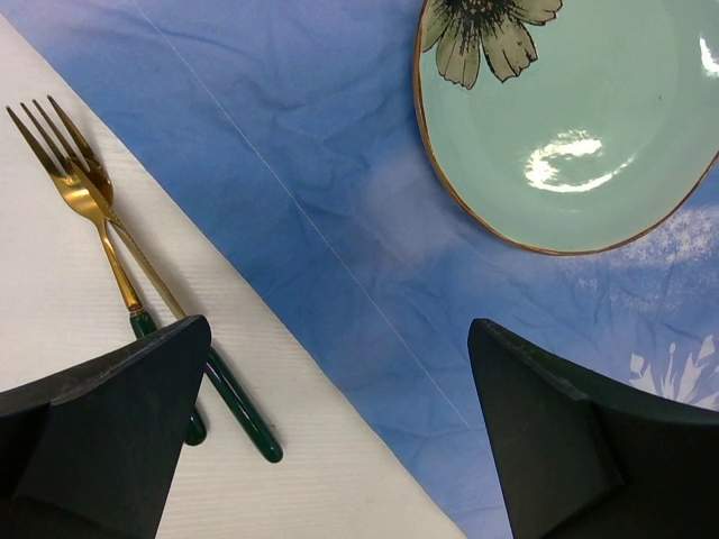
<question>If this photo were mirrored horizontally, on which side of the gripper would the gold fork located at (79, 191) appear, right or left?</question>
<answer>right</answer>
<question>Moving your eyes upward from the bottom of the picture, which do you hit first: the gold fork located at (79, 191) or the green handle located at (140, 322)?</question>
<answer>the green handle</answer>
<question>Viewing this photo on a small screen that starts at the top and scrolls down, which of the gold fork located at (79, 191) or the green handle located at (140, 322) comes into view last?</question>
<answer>the green handle</answer>
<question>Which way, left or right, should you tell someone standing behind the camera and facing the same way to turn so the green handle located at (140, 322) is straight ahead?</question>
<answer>left</answer>
